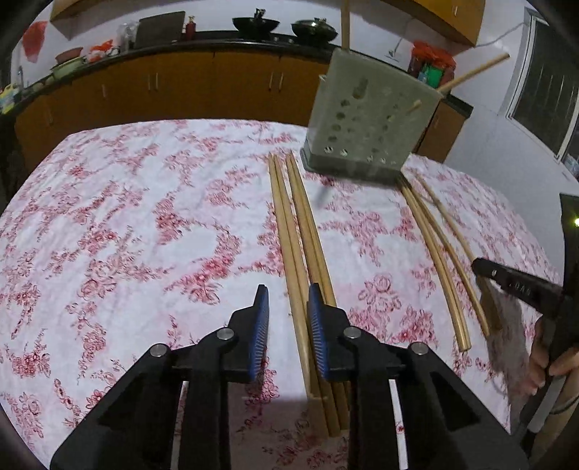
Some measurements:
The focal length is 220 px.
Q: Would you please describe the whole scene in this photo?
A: A black gripper reaches over a table covered with a white cloth patterned in reddish flowers, where several thin wooden sticks lie near a grey-green holder. Another black gripper comes in from the right, with a person's hand beside it. Behind the table is a kitchen with wooden cabinets and a dark counter holding pans and other items.
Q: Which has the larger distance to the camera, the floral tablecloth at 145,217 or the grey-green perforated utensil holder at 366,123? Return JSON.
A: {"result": "grey-green perforated utensil holder"}
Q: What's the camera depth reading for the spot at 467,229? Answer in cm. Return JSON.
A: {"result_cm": 25.5}
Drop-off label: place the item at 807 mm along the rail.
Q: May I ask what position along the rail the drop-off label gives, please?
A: The label gives a position of 807 mm along the rail.
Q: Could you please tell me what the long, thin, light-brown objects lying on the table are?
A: Wooden sticks, possibly chopsticks.
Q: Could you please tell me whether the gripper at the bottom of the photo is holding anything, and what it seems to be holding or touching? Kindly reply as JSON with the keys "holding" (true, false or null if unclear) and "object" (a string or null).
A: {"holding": null, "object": "thin wooden sticks"}
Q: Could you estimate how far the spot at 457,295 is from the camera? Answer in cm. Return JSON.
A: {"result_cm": 16.2}
